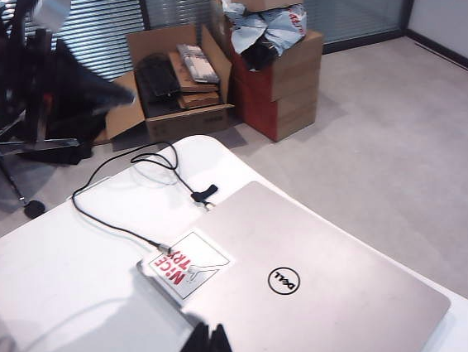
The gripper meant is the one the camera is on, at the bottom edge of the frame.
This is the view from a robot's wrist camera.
hand lateral shift for the silver laptop:
Right 3.1 inches.
forward gap from fingertips along the gripper's pointing direction to the silver laptop:
9.7 inches.
